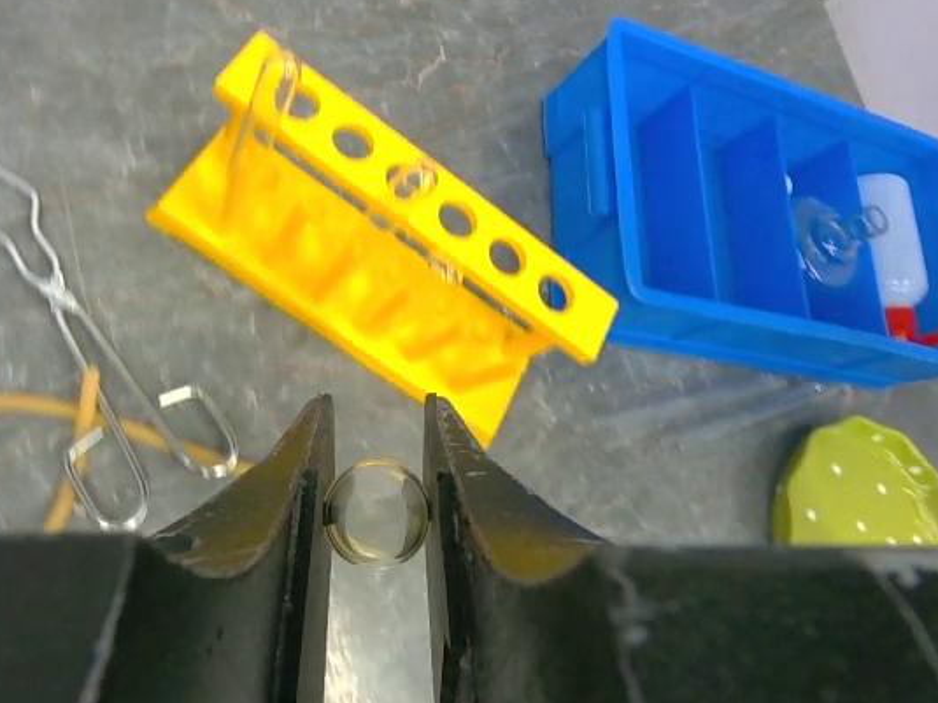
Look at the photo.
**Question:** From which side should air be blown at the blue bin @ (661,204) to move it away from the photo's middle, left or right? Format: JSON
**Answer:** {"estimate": "left"}

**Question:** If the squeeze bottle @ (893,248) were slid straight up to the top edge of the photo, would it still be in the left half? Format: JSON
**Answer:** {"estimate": "no"}

